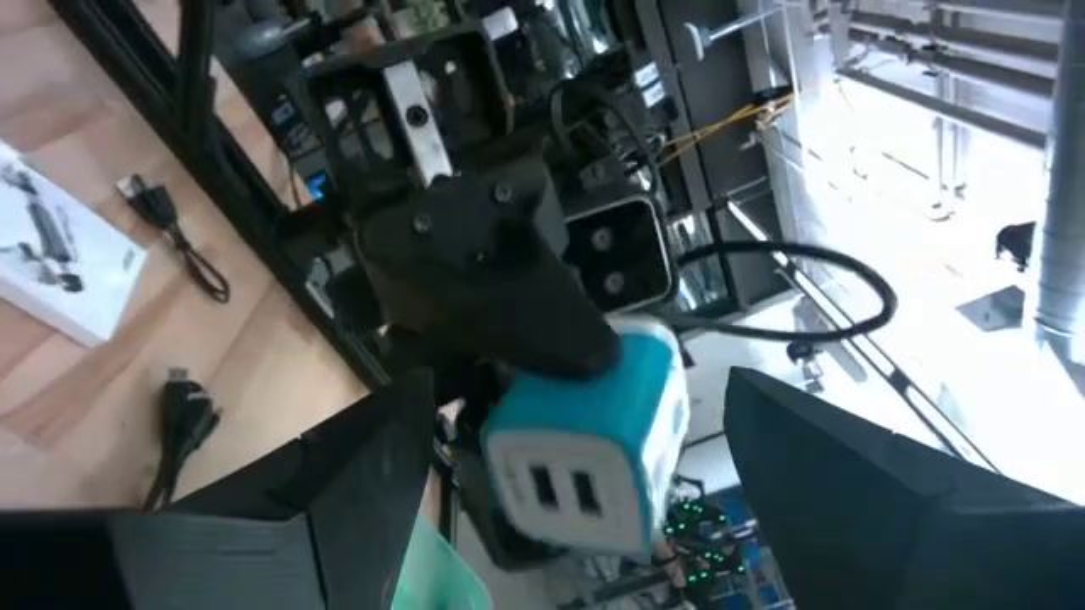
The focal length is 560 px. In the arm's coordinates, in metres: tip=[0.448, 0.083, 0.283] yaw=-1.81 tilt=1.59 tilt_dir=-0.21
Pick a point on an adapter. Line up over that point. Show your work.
Adapter: at (592, 444)
Going straight down, the gripper lands at: (595, 398)
Offset right in the picture ≈ 0.000 m
Offset up in the picture ≈ -0.016 m
Picture right, in the arm's axes = (cos(yaw), sin(yaw)) = (cos(-1.81), sin(-1.81)) = (-0.237, -0.972)
Picture up, in the arm's axes = (-sin(yaw), cos(yaw)) = (0.972, -0.237)
Move = offset right × picture right + offset up × picture up = 0.000 × (-0.237, -0.972) + (-0.016) × (0.972, -0.237) = (-0.016, 0.004) m
Goal = tip + move = (0.448, 0.083) + (-0.016, 0.004) = (0.432, 0.087) m
Length of the move = √((-0.016)² + 0.004²) = 0.016 m
Lined up already (within 0.02 m)? 0.016 < 0.02, so yes
